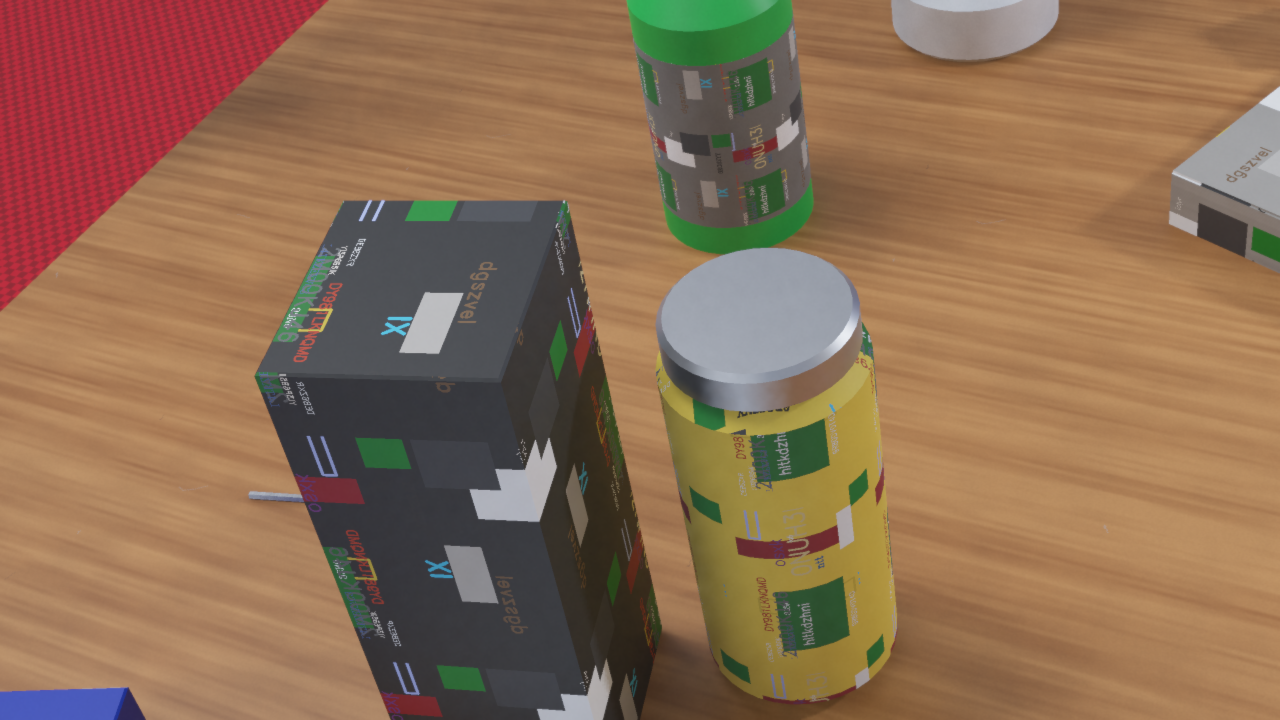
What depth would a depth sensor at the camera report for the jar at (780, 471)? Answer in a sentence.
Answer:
The picture puts the jar at (780, 471) at a depth of 537 mm.
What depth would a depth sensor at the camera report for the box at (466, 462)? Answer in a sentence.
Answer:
The picture puts the box at (466, 462) at a depth of 495 mm.
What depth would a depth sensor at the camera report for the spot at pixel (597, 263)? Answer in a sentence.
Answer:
The picture puts the spot at pixel (597, 263) at a depth of 814 mm.
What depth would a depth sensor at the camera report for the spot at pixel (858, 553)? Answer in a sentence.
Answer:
The picture puts the spot at pixel (858, 553) at a depth of 573 mm.
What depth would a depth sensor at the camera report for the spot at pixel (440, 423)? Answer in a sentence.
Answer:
The picture puts the spot at pixel (440, 423) at a depth of 486 mm.
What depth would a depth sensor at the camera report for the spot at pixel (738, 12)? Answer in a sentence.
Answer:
The picture puts the spot at pixel (738, 12) at a depth of 727 mm.
